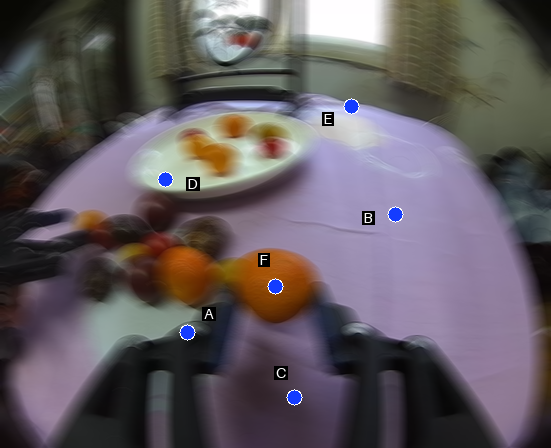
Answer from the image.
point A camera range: 0.07m
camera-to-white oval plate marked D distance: 0.25m
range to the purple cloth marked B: 0.21m
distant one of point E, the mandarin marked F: point E
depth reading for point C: 0.11m
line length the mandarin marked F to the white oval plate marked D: 0.24m
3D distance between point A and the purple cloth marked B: 0.23m
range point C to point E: 0.59m
